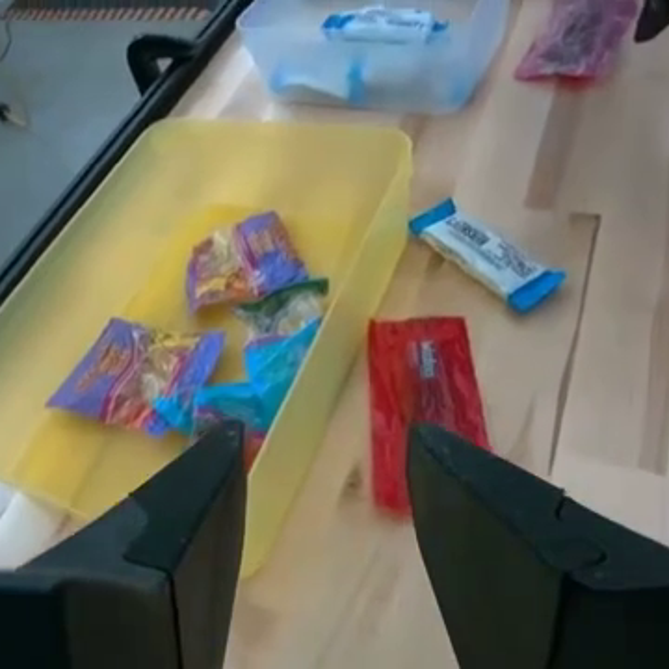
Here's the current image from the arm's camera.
Pointing the fingers straight at the yellow bin located at [203, 173] calls for a shift of 6.0 centimetres left and 2.1 centimetres up.
Relative to the gripper, the red packet located at [419, 350] is on the right.
Depth-wise, along the approach, the red packet located at [419, 350] lies in front of the fingers by 19.7 centimetres.
